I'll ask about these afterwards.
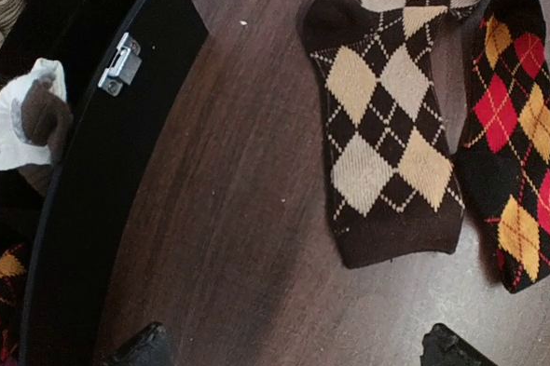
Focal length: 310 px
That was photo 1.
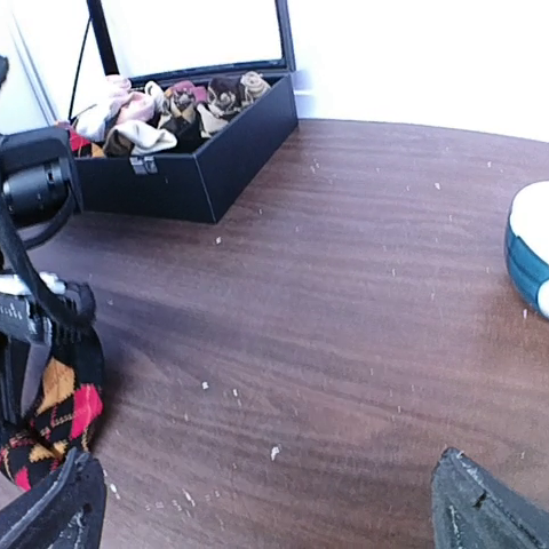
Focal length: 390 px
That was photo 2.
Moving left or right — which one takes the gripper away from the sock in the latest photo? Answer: right
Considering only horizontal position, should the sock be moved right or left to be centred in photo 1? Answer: left
